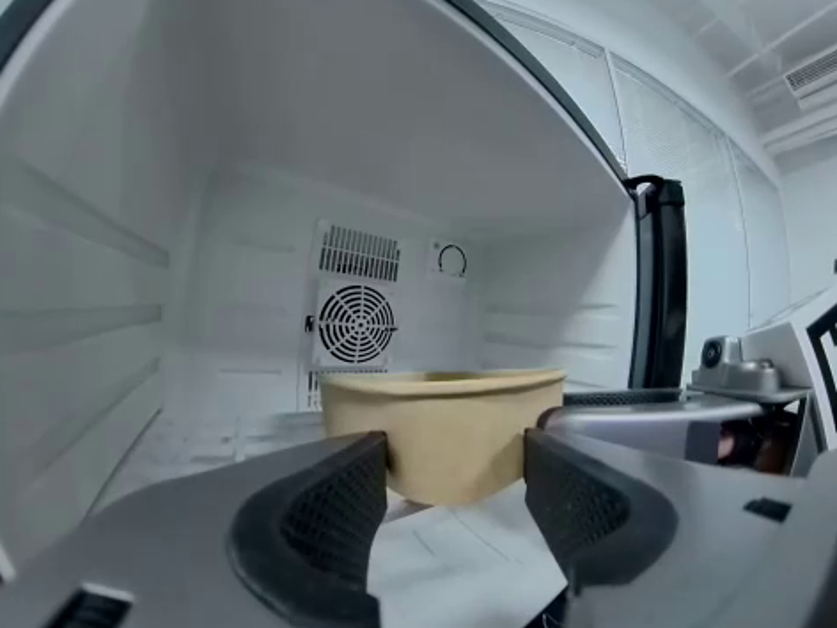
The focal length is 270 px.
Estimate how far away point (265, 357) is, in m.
0.22
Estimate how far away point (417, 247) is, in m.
0.32
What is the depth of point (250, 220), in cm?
20.6
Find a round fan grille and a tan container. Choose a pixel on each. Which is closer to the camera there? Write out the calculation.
Round fan grille: at (357, 318), depth: about 26.4 cm
Tan container: at (454, 428), depth: about 8.5 cm
Comparison: 8.5 < 26.4
Closer to the camera: tan container
